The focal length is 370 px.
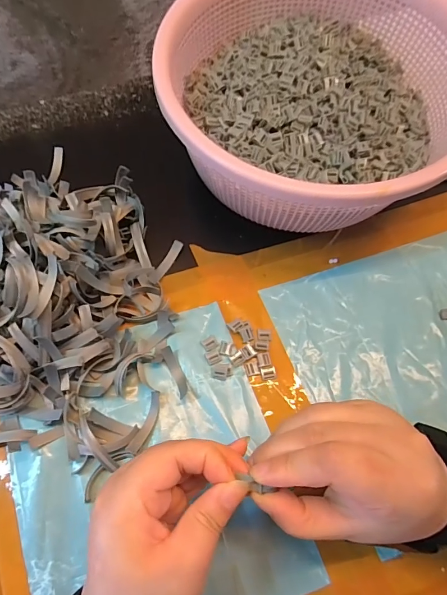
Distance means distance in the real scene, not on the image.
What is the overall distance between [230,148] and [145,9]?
0.198m

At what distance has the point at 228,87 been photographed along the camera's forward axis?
38.0cm

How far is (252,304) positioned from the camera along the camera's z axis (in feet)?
1.158

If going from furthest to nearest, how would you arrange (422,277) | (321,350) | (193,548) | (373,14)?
(373,14)
(422,277)
(321,350)
(193,548)

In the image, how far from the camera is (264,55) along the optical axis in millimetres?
399

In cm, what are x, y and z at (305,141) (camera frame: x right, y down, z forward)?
(7.0, -13.2, 36.8)

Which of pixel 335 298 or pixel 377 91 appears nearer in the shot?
pixel 335 298

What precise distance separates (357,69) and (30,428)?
0.451 metres

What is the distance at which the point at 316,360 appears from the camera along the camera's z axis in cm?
33.4

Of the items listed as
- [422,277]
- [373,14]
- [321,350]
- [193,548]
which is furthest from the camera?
[373,14]

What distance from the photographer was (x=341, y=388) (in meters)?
0.324

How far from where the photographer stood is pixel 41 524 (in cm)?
24.5

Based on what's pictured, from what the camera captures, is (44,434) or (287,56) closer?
(44,434)

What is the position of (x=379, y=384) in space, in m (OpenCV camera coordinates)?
(0.136, 0.083, 0.330)

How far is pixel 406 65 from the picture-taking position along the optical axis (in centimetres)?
42.5

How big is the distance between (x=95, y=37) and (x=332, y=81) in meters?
0.246

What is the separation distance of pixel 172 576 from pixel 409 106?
44.6cm

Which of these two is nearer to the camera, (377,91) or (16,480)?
(16,480)

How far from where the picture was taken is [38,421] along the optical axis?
0.281 meters

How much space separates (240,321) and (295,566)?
20.3 centimetres

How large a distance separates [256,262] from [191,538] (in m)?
0.263

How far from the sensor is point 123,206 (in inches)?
14.36

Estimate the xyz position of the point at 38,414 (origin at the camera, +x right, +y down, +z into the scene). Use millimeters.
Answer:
(-156, 101, 284)
